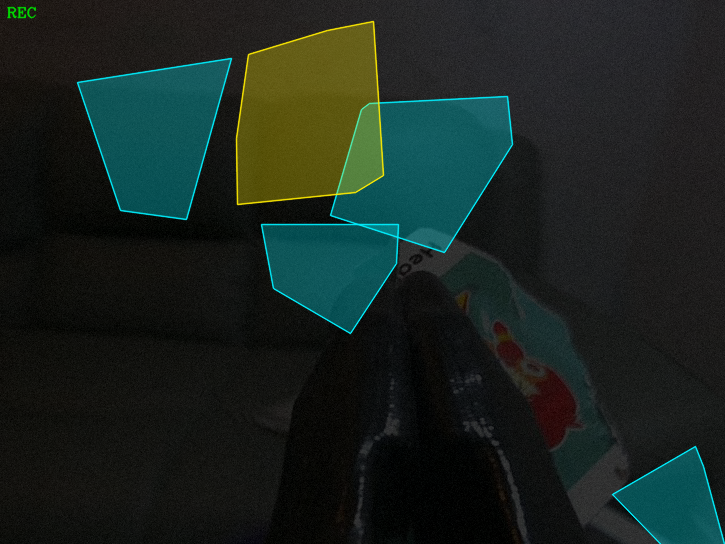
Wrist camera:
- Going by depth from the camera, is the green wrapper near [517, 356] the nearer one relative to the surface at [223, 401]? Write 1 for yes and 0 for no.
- 1
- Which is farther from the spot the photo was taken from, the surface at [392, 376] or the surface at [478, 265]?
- the surface at [478, 265]
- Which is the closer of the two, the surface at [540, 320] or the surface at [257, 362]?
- the surface at [540, 320]
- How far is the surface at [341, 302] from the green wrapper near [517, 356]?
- 5.9 cm
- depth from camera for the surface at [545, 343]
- 13.0 cm
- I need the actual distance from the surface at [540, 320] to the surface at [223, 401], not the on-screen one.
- 80.9 cm
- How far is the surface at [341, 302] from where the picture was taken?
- 9.4 cm
